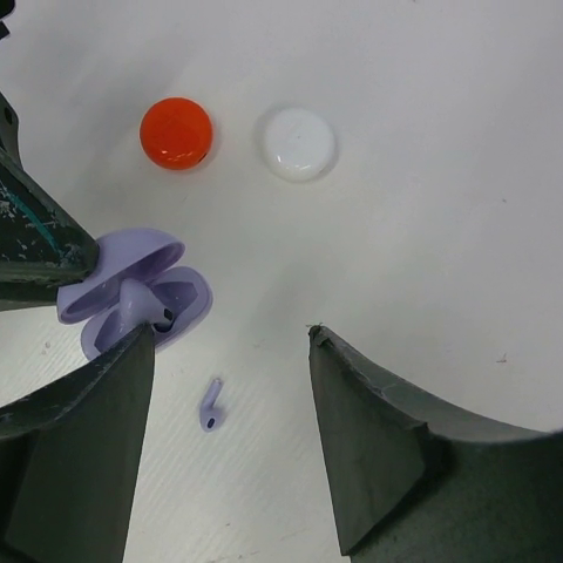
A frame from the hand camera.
Input: To approach the white round disc from its side facing away from the gripper, should you come in from the right or left, in the camera's view?
Output: Right.
Input: If this photo is mirrored horizontally, which side of the purple earbud at (211,415) will the white round disc be on, right or left?
Output: Left.
Input: Scanning this photo from bottom to top, which of the white round disc or the purple earbud at (211,415) do you reach last?
Output: The white round disc.
